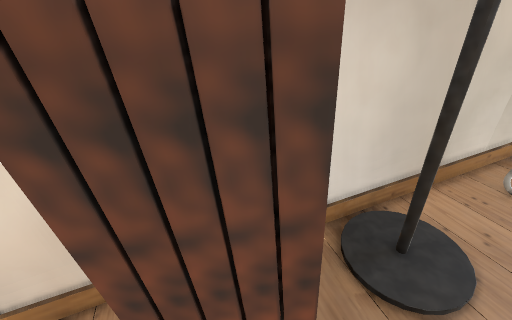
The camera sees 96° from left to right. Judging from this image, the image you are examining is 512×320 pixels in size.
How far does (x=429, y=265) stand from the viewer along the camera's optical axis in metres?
0.598

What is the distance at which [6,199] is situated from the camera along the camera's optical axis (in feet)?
1.413

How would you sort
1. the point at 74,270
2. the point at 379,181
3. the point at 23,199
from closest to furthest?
the point at 23,199 → the point at 74,270 → the point at 379,181

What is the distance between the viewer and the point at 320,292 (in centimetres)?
58.3

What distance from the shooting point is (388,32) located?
21.46 inches

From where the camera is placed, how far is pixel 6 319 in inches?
20.83

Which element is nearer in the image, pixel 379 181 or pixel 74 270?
pixel 74 270

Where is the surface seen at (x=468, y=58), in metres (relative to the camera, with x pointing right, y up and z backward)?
(0.356, 0.170, -0.385)

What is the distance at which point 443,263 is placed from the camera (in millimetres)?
600

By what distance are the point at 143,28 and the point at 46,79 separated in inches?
1.31

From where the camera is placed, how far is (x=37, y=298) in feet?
1.801

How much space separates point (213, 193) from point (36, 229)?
594mm

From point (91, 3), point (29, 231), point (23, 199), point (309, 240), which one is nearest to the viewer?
point (91, 3)

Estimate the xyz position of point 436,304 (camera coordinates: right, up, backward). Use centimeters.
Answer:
(40.8, -32.7, -51.8)

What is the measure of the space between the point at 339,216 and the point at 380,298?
270 millimetres

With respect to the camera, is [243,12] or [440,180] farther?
[440,180]

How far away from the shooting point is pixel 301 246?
0.374 feet

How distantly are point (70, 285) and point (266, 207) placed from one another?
71.5 cm

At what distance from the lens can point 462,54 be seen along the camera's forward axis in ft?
1.279

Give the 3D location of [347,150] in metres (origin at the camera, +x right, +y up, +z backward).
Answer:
(0.270, 0.028, -0.677)

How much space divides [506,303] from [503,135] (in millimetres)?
745

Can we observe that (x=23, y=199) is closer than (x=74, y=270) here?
Yes
